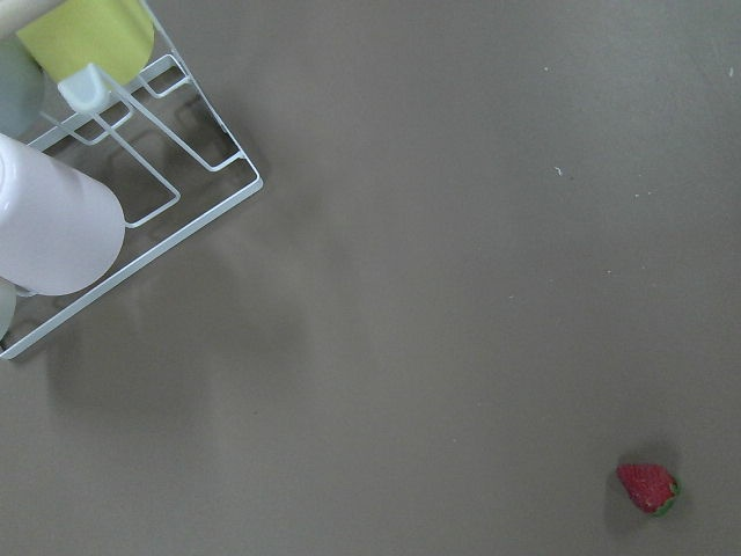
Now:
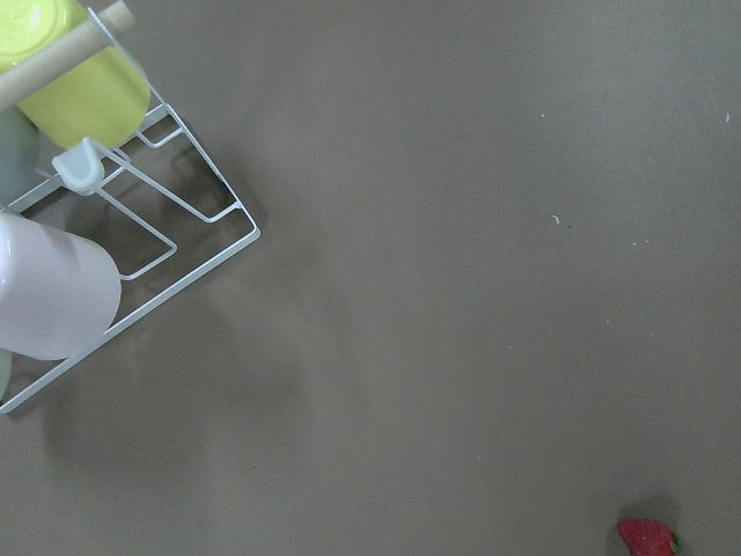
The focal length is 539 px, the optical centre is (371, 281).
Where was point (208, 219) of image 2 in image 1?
[212, 168]
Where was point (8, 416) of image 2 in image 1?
[12, 362]
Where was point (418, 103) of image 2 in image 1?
[421, 56]
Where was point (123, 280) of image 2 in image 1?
[127, 228]
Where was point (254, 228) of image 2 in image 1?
[256, 178]
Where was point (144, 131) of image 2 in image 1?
[149, 82]
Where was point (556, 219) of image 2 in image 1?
[558, 171]
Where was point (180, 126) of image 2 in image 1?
[184, 76]
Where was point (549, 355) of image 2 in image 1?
[550, 304]
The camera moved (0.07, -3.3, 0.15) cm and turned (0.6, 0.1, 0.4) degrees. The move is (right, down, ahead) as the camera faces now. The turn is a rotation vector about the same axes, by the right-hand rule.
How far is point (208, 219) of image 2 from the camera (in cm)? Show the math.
Same point in image 1: (212, 168)
Lens distortion: small
With the camera's turn undone = (212, 168) rotated by (-0.6, -0.1, -0.4) degrees = (211, 175)
Shift in y = 175 - 219 = -44 px
Pixels from centre = 175 - 281 = -106 px
Depth = (focal length * move down - pixels from centre * move ahead) / shift = (539 * (-3.3) - (-106) * 0.15) / (-44) = (-1778.7 - (-15.9)) / (-44) = -1762.8 / (-44) = 40.1 cm
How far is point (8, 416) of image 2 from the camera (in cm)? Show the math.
Same point in image 1: (12, 362)
Lens distortion: small
With the camera's turn undone = (12, 362) rotated by (-0.6, -0.1, -0.4) degrees = (11, 370)
Shift in y = 370 - 416 = -46 px
Pixels from centre = 370 - 281 = 89 px
Depth = (focal length * move down - pixels from centre * move ahead) / shift = (539 * (-3.3) - 89 * 0.15) / (-46) = (-1778.7 - 13.35) / (-46) = -1792.05 / (-46) = 39.0 cm
